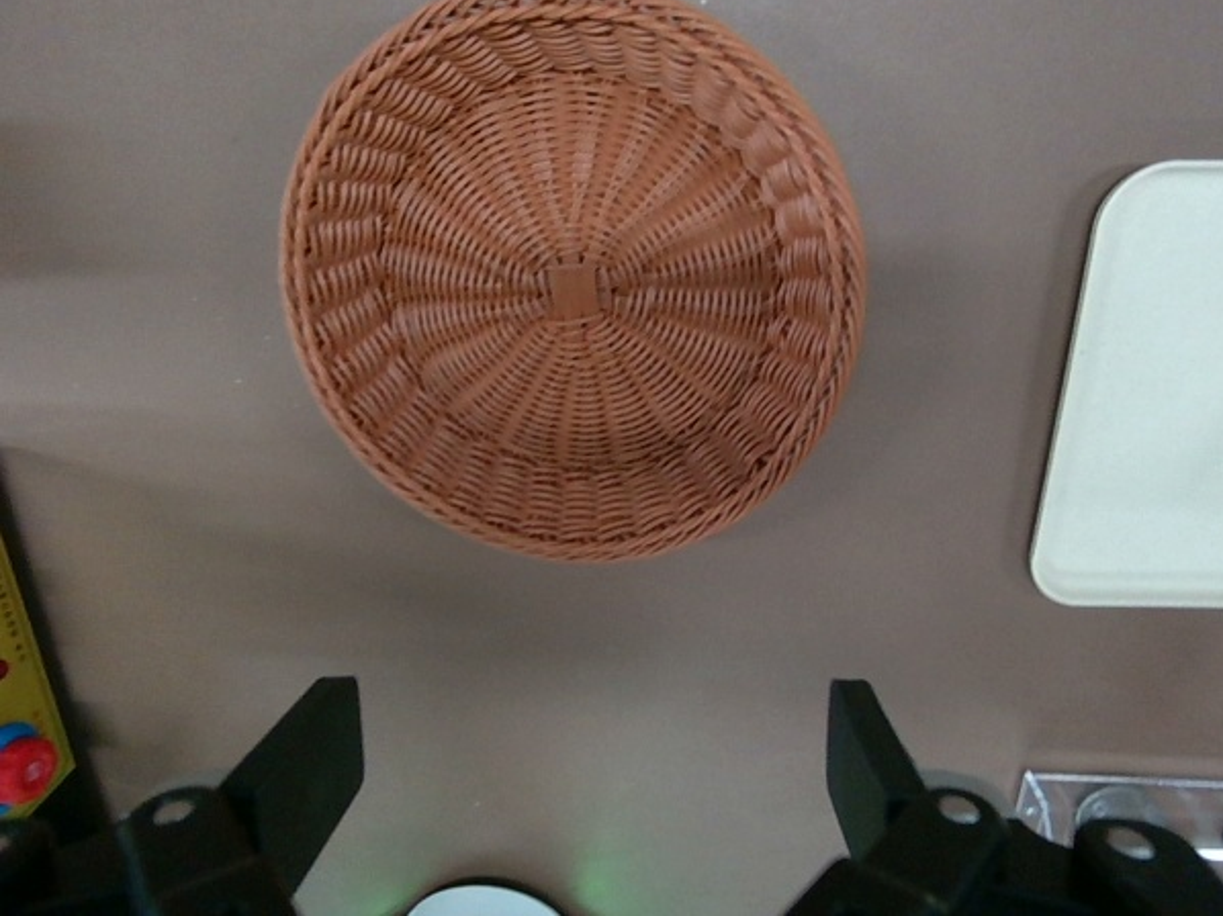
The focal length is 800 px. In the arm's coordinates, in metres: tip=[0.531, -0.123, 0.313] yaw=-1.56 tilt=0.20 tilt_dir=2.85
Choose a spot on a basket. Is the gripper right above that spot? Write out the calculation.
Basket: pixel (575, 242)
Spot straight below the gripper: (666, 343)
Error right in the picture ≈ -0.048 m
Error up in the picture ≈ 0.056 m
Picture right, in the arm's axes = (cos(yaw), sin(yaw)) = (cos(-1.56), sin(-1.56)) = (0.011, -1.000)
Picture up, in the arm's axes = (-sin(yaw), cos(yaw)) = (1.000, 0.011)
Move = error right · picture right + error up · picture up = -0.048 · (0.011, -1.000) + 0.056 · (1.000, 0.011) = (0.055, 0.049) m
New position = tip + move = (0.531, -0.123) + (0.055, 0.049) = (0.586, -0.074) m
Distance to move = √(0.055² + 0.049²) = 0.074 m
Lined up (within 0.02 m)? 0.074 ≥ 0.02, so no
